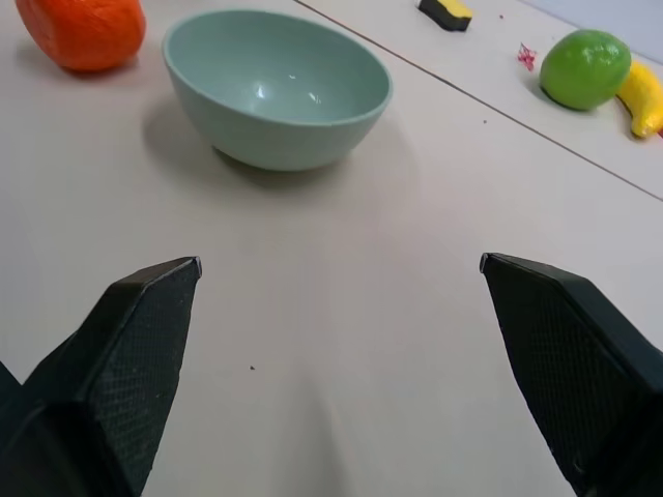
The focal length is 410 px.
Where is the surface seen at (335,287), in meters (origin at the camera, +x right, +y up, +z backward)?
(0.005, -0.020, -0.208)

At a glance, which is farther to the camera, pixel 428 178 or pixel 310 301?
pixel 428 178

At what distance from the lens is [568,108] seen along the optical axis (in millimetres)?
405

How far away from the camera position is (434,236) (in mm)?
246

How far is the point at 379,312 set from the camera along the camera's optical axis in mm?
202

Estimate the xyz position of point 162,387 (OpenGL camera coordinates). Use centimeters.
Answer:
(-3.1, -2.6, -7.7)

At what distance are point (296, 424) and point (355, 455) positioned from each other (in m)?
0.026

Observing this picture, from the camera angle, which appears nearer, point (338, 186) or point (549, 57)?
point (338, 186)

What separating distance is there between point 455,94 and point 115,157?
293 millimetres

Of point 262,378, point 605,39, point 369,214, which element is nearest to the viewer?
point 262,378

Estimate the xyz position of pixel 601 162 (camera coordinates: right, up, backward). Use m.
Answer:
(0.237, 0.074, -0.349)

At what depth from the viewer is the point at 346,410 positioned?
0.552ft

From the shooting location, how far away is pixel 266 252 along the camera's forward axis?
21.1 centimetres

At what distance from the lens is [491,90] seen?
395 millimetres

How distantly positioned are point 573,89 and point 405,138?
21.0 centimetres

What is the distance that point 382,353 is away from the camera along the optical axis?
188 mm

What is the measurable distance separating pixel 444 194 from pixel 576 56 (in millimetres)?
237

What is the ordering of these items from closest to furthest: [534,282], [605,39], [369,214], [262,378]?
[534,282]
[262,378]
[369,214]
[605,39]

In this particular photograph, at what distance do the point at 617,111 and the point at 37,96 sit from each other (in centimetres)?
51.7

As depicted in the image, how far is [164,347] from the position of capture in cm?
7.8

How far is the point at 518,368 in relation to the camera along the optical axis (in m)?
0.086

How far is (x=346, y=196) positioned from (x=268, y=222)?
55 mm

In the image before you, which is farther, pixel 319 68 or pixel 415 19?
pixel 415 19
